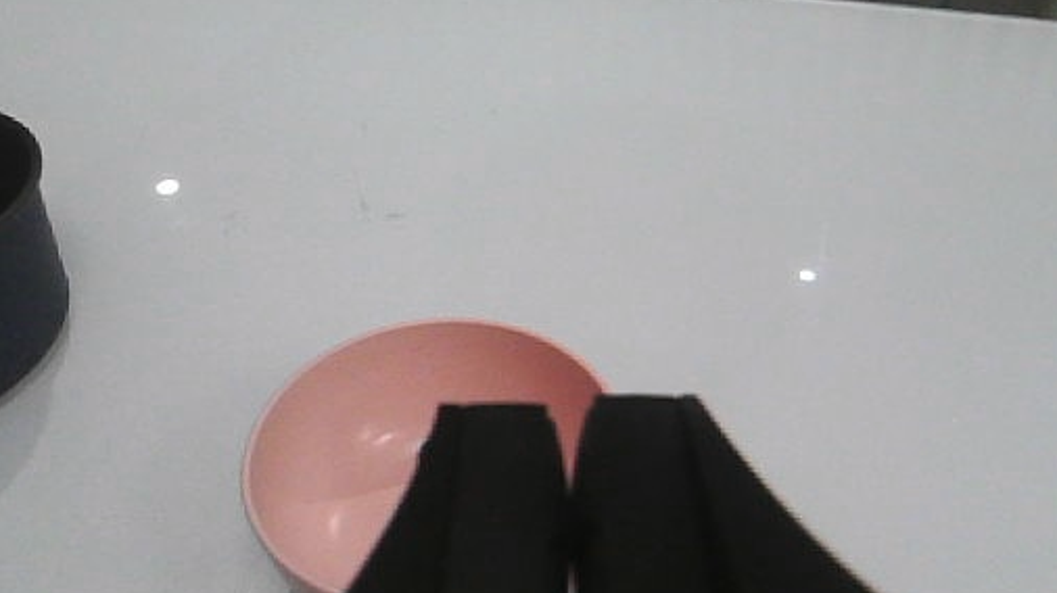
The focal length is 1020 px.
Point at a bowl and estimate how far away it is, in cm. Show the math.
Position in the image: (331, 456)
Endpoints: (251, 520), (558, 347)
Size in the image = √((558 − 251)² + (520 − 347)²) = 352 px
Actual size ≈ 13.0 cm
Depth = focal length × actual size ÷ size in the image = 1020 × 13.0 ÷ 352 = 37.7 cm
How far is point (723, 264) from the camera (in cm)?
54.9
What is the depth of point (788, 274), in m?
0.542
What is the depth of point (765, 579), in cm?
8.1
